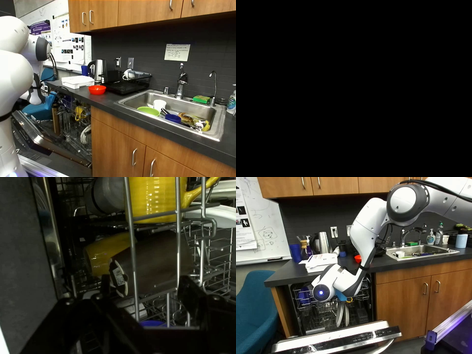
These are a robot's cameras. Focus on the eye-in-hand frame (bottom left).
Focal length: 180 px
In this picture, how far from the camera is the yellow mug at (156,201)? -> 0.221m
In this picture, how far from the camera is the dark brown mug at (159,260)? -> 0.252m
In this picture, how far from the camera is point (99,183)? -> 0.341m
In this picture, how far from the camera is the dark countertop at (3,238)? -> 0.106m
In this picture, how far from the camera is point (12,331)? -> 0.118m
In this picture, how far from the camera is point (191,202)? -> 0.237m
